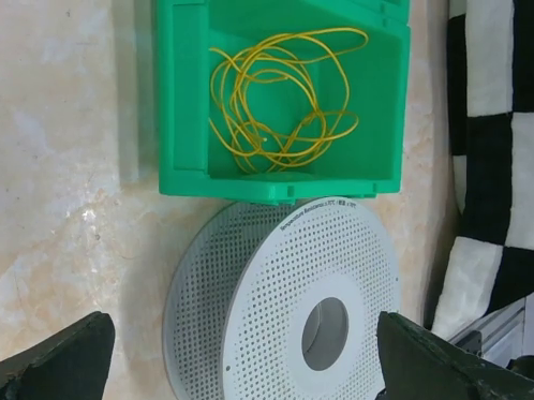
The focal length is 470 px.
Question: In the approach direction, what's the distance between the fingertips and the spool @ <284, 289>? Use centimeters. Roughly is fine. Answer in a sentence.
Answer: In the gripper's forward direction, the gap from the tips to the spool @ <284, 289> measures 10 cm.

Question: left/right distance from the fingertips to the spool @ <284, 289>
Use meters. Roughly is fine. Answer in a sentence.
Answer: The horizontal offset in the image from the tool tip to the spool @ <284, 289> is 0.03 m right.

